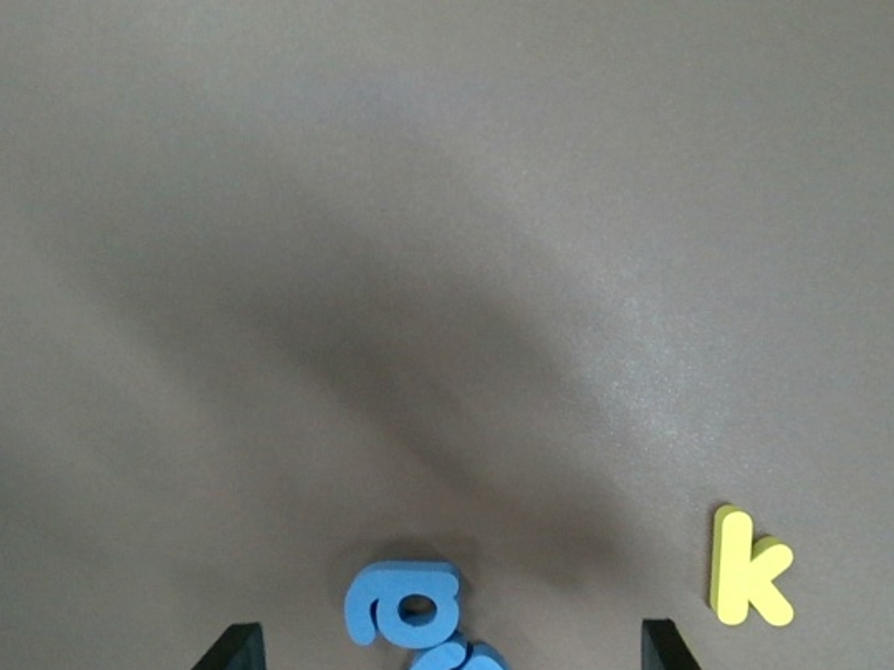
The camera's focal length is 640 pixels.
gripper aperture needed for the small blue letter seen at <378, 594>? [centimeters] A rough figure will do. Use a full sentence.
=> The small blue letter seen at <378, 594> is approximately 3 cm in width.
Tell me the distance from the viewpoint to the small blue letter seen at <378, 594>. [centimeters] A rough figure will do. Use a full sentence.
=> The small blue letter seen at <378, 594> is at a depth of 18 cm.
